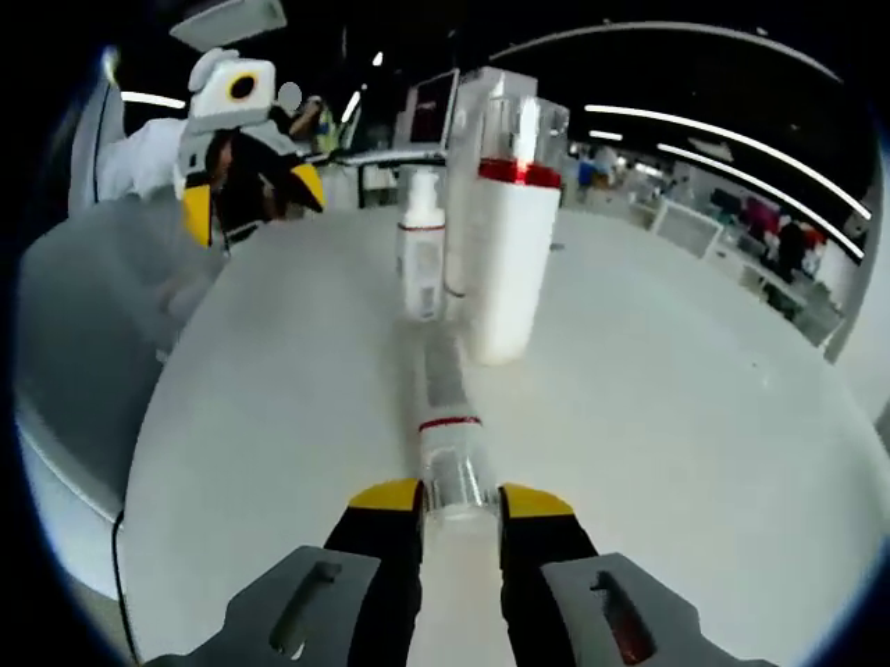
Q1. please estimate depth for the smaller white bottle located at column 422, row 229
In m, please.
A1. 0.175 meters.

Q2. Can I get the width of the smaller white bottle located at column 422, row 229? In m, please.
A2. 0.029 meters.

